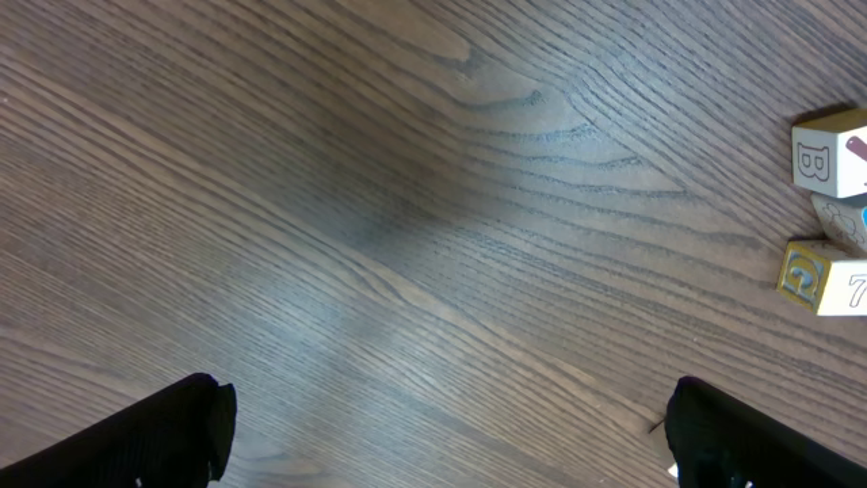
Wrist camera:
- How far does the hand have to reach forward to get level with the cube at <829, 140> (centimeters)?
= 12.3
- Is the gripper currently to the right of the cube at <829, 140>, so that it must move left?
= nope
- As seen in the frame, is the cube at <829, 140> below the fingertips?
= nope
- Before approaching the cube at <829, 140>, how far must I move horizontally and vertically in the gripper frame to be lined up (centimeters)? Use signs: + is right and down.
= (17.5, -2.9)
